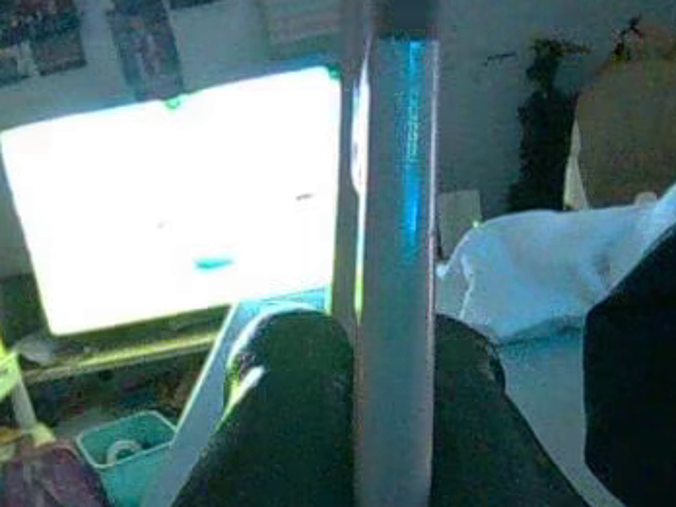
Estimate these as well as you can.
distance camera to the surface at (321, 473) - 63 mm
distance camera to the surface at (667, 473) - 234 mm
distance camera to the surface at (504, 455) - 65 mm
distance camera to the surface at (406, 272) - 67 mm
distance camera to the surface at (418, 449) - 63 mm
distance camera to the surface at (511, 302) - 480 mm
